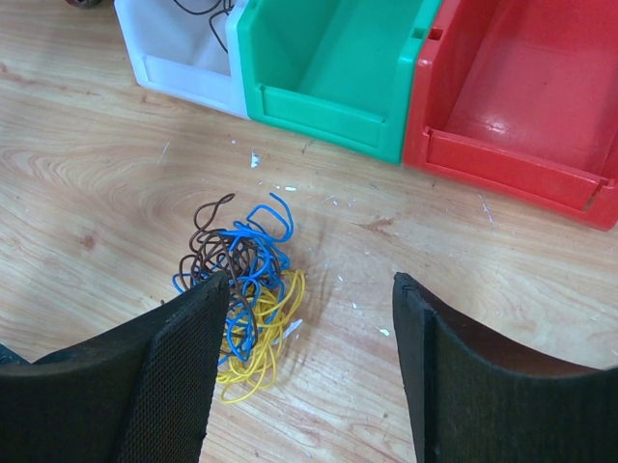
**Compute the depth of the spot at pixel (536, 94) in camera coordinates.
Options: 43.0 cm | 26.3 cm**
26.3 cm

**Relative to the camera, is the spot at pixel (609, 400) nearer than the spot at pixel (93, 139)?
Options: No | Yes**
Yes

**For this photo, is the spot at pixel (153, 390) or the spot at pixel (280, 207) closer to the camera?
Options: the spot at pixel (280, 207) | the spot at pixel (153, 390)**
the spot at pixel (153, 390)

